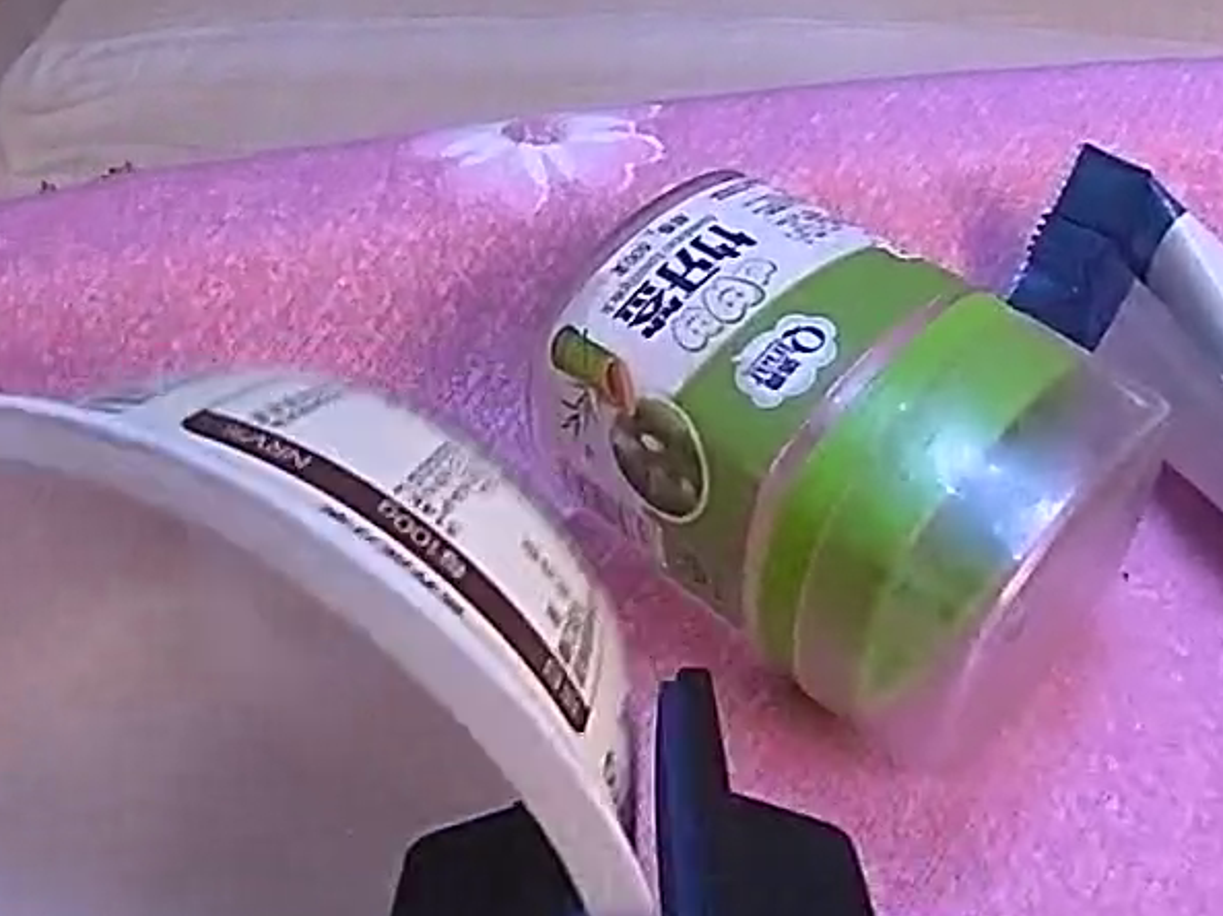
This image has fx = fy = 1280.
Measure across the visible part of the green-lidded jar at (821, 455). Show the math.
Physical size: about 4.9 cm
Endpoints: (713, 607), (953, 274)
Size in the image = sqrt((953 - 713)^2 + (607 - 274)^2) = 410 px
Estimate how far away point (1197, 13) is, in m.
1.315
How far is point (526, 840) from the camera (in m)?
0.092
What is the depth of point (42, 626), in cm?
11.9
